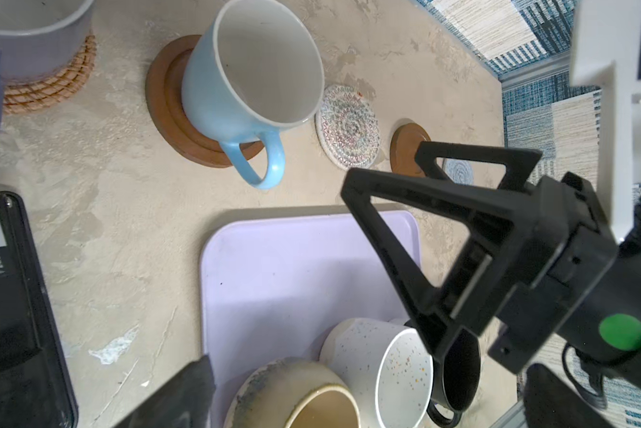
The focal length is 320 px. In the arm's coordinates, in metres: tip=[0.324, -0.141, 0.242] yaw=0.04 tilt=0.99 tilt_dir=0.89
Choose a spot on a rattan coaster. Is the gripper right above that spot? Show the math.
Rattan coaster: at (31, 97)
Where the gripper would land: (155, 314)
Gap right in the picture: about -0.089 m
Gap up in the picture: about 0.134 m
Picture right, in the arm's axes = (cos(yaw), sin(yaw)) = (cos(0.04), sin(0.04)) = (0.999, 0.040)
Picture up, in the arm's axes = (-sin(yaw), cos(yaw)) = (-0.040, 0.999)
Move = gap right * picture right + gap up * picture up = -0.089 * (0.999, 0.040) + 0.134 * (-0.040, 0.999) = (-0.094, 0.130) m
New position = tip + move = (0.324, -0.141) + (-0.094, 0.130) = (0.230, -0.011) m
Distance to move = sqrt((-0.094)^2 + 0.130^2) = 0.160 m
Lined up (within 0.02 m)? 0.160 >= 0.02, so no
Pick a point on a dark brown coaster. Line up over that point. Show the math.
Dark brown coaster: at (191, 143)
Where the gripper would land: (155, 314)
Gap right in the picture: about 0.007 m
Gap up in the picture: about 0.129 m
Picture right, in the arm's axes = (cos(yaw), sin(yaw)) = (cos(0.04), sin(0.04)) = (0.999, 0.040)
Picture up, in the arm's axes = (-sin(yaw), cos(yaw)) = (-0.040, 0.999)
Move = gap right * picture right + gap up * picture up = 0.007 * (0.999, 0.040) + 0.129 * (-0.040, 0.999) = (0.002, 0.129) m
New position = tip + move = (0.324, -0.141) + (0.002, 0.129) = (0.326, -0.012) m
Distance to move = sqrt(0.002^2 + 0.129^2) = 0.129 m
Lined up to begin with (within 0.02 m)? 0.129 >= 0.02, so no
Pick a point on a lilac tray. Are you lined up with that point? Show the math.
Lilac tray: at (290, 275)
Where the gripper would land: (155, 314)
Gap right in the picture: about 0.116 m
Gap up in the picture: about 0.026 m
Picture right, in the arm's axes = (cos(yaw), sin(yaw)) = (cos(0.04), sin(0.04)) = (0.999, 0.040)
Picture up, in the arm's axes = (-sin(yaw), cos(yaw)) = (-0.040, 0.999)
Move = gap right * picture right + gap up * picture up = 0.116 * (0.999, 0.040) + 0.026 * (-0.040, 0.999) = (0.115, 0.031) m
New position = tip + move = (0.324, -0.141) + (0.115, 0.031) = (0.439, -0.110) m
Distance to move = sqrt(0.115^2 + 0.031^2) = 0.119 m
Lined up (within 0.02 m)? 0.119 >= 0.02, so no
